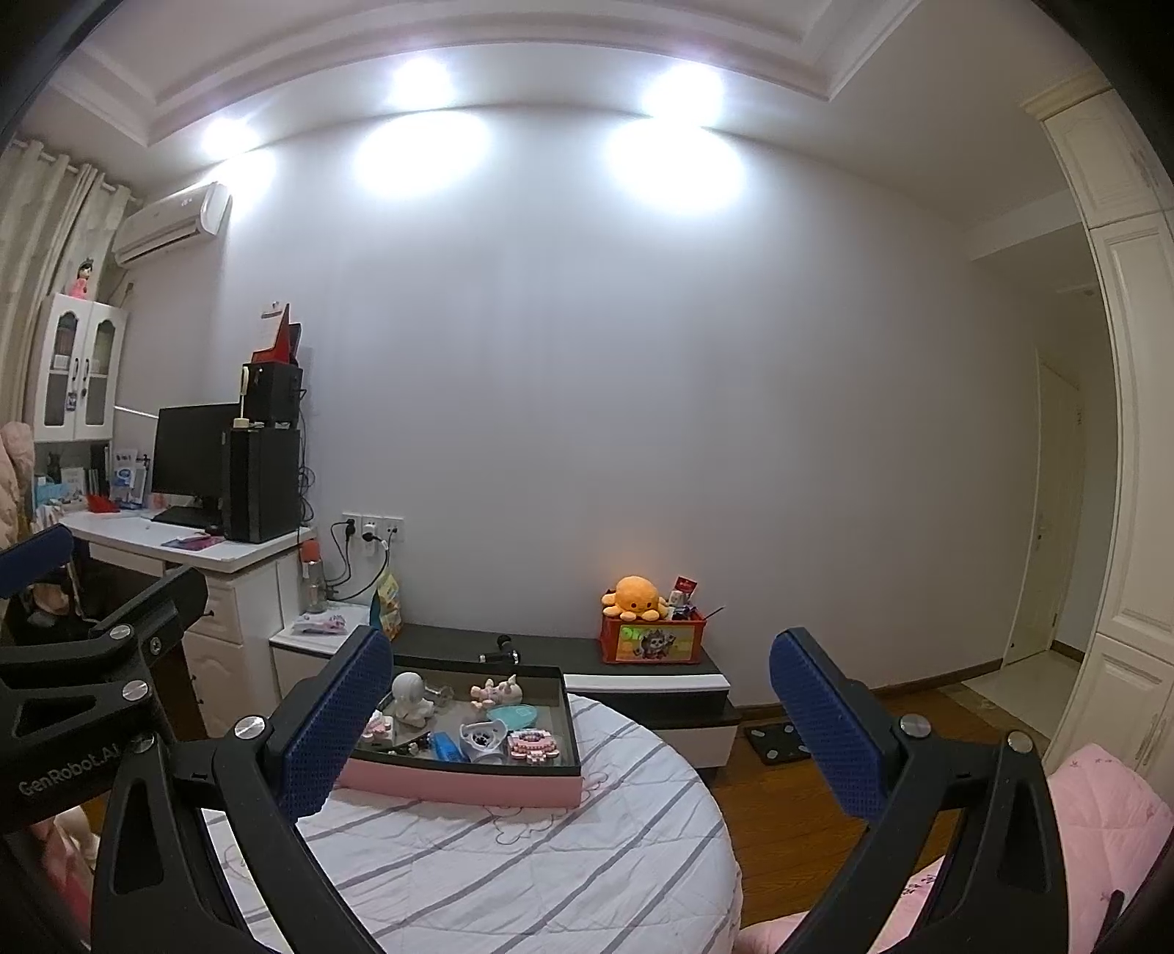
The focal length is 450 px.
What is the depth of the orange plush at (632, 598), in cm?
147.0
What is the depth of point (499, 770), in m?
0.386
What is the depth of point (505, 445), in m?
1.512
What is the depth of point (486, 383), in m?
1.483
